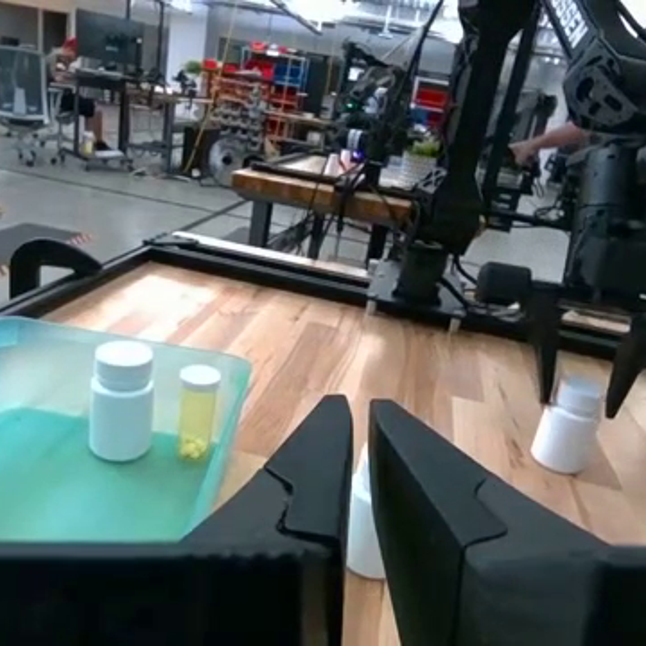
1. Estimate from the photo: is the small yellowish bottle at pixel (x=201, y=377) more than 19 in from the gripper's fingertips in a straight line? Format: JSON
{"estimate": false}
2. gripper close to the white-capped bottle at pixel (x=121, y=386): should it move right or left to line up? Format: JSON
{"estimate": "left"}
